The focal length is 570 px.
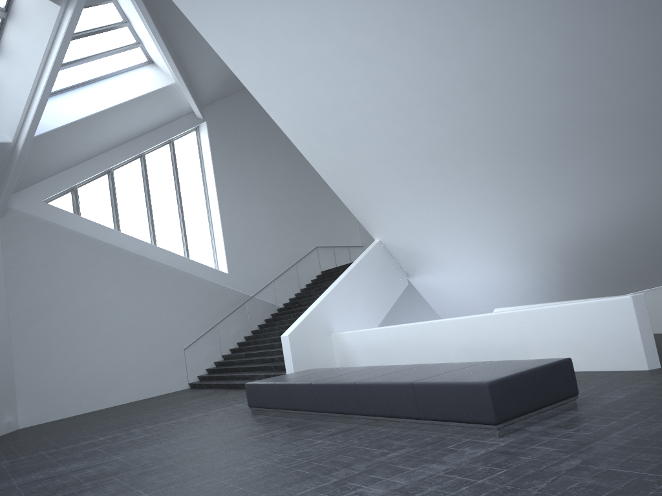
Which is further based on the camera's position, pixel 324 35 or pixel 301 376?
pixel 324 35

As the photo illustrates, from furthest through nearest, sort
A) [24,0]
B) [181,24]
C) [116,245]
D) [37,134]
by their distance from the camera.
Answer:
[116,245] > [181,24] > [37,134] > [24,0]

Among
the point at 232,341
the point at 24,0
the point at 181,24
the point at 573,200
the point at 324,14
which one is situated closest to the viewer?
the point at 324,14

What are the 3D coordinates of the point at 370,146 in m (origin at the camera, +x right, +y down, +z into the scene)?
(0.93, -2.40, 13.62)

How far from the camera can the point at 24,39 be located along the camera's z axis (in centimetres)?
1263

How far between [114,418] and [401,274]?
9.99m

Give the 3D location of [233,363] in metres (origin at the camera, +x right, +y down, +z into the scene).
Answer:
(-3.13, 3.71, 18.42)

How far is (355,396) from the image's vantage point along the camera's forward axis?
7.73 metres

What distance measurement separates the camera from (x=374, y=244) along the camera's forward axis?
18181 millimetres

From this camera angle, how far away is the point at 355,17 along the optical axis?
10.0 meters

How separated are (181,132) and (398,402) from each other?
16.2 meters

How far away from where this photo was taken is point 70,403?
51.8 ft

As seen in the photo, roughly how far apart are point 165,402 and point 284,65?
9213 mm

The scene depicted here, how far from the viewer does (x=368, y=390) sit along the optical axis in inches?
295

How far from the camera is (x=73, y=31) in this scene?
490 inches

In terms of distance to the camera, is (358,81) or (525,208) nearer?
(358,81)

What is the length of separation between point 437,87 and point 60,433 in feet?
34.6

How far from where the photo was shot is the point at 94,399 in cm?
1631

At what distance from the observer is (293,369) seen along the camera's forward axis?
13226mm

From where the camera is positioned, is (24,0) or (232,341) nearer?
(24,0)

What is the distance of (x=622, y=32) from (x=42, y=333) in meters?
15.1

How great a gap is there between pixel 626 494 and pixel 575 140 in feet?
23.8

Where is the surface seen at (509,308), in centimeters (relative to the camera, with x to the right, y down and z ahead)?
(384, 130, 1234)
